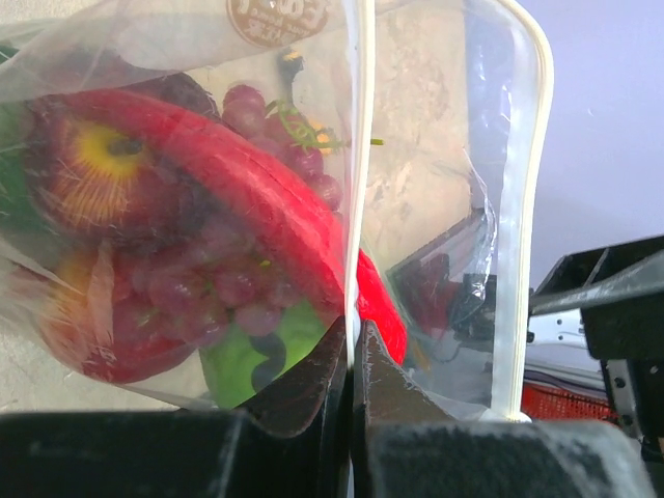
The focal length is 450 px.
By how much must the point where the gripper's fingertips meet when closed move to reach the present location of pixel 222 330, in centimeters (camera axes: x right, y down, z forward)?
(-4.9, 0.5, 2.2)

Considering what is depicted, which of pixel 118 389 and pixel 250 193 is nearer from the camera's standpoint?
pixel 250 193

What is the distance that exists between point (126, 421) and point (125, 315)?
161 millimetres

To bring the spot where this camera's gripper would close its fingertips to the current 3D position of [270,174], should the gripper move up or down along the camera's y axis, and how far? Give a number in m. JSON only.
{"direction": "up", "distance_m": 0.050}

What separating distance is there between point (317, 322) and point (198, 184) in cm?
6.3

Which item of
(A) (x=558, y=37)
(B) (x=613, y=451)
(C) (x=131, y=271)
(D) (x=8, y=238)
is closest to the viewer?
(B) (x=613, y=451)

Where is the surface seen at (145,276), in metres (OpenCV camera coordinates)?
(-0.069, 0.010, 0.176)

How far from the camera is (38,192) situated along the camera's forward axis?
18.9 centimetres

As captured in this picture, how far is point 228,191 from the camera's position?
15.5cm

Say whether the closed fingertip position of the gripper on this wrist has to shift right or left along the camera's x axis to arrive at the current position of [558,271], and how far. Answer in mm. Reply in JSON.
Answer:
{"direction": "right", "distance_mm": 108}

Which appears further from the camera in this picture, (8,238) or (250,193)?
(8,238)

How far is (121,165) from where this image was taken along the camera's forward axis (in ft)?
0.562

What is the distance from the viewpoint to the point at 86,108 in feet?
0.583

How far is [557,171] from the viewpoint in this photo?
0.690m

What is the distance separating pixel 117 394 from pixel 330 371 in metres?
0.253

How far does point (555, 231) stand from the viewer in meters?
0.720

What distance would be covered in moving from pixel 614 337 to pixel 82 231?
24.3 cm

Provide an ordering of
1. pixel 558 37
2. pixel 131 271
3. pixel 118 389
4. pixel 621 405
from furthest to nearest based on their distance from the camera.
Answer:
pixel 558 37 > pixel 118 389 > pixel 621 405 > pixel 131 271

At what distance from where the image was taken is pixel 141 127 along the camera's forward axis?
0.552ft

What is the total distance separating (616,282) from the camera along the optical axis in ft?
0.599

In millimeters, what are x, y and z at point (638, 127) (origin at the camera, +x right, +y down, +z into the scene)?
(445, -177, 602)

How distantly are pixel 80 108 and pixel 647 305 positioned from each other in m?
0.255

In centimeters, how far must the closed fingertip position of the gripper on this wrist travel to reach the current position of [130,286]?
9.1

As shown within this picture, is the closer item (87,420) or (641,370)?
(87,420)

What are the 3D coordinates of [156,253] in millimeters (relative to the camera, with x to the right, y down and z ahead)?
(-65, 2, 173)

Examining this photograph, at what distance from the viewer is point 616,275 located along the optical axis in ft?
0.608
